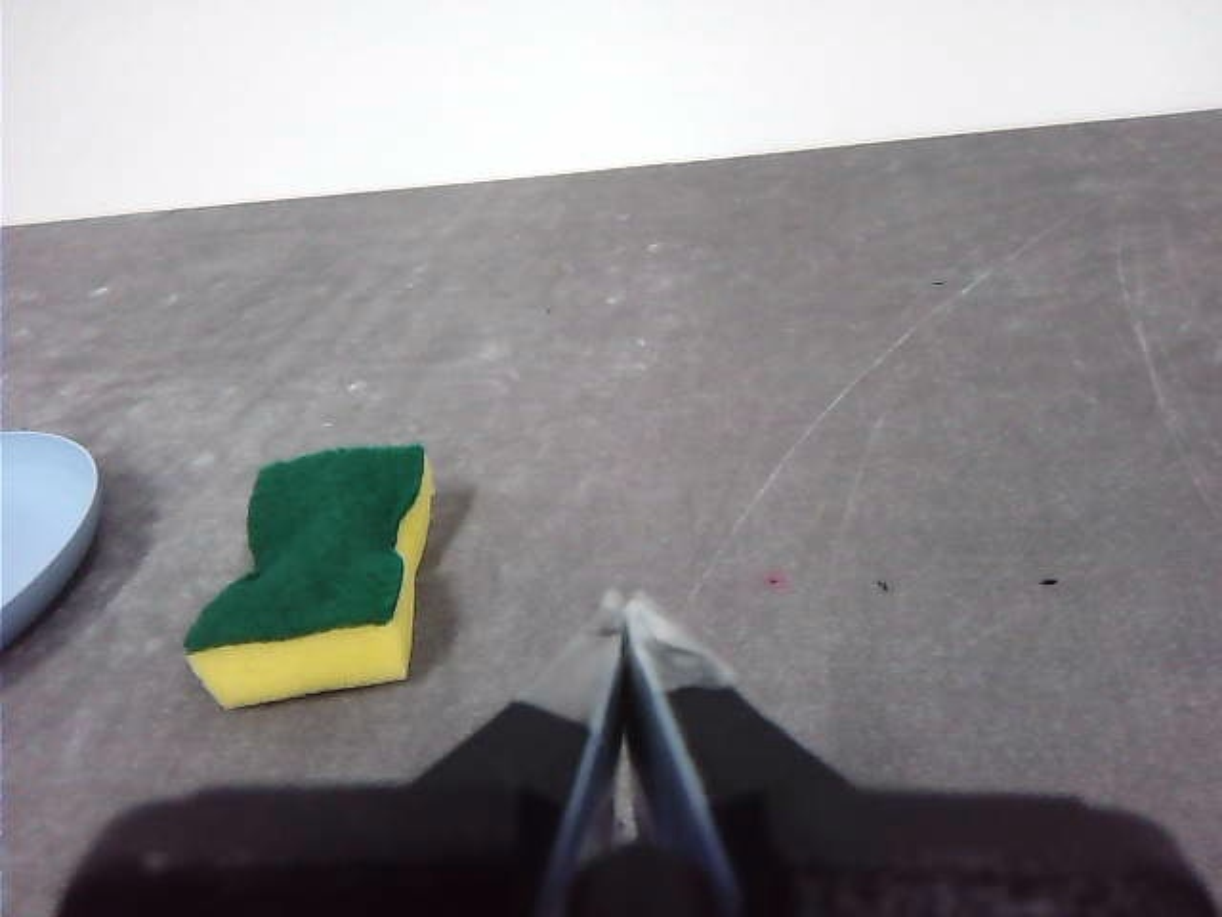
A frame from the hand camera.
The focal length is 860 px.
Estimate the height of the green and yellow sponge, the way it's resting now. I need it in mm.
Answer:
Its top is 38 millimeters up.
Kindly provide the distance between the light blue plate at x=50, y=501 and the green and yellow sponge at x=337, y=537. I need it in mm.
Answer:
Looks like 184 millimeters.
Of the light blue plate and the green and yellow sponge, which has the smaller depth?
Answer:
The green and yellow sponge, it seems.
